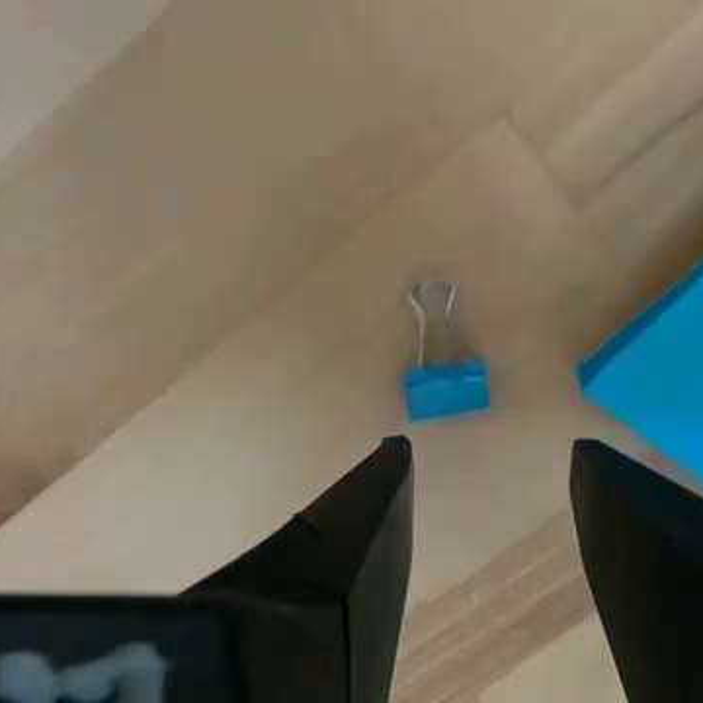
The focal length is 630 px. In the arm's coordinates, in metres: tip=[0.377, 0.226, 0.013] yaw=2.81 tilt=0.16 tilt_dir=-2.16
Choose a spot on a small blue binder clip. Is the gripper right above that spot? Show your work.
Small blue binder clip: pixel (448, 379)
Going straight down, the gripper lands at: (480, 434)
Error right in the picture ≈ -0.007 m
Error up in the picture ≈ 0.012 m
Picture right, in the arm's axes = (cos(yaw), sin(yaw)) = (cos(2.81), sin(2.81)) = (-0.946, 0.326)
Picture up, in the arm's axes = (-sin(yaw), cos(yaw)) = (-0.326, -0.946)
Move = error right × picture right + error up × picture up = -0.007 × (-0.946, 0.326) + 0.012 × (-0.326, -0.946) = (0.003, -0.014) m
Goal = tip + move = (0.377, 0.226) + (0.003, -0.014) = (0.380, 0.212) m
Length of the move = √(0.003² + (-0.014)²) = 0.014 m
Lined up (within 0.02 m)? 0.014 < 0.02, so yes
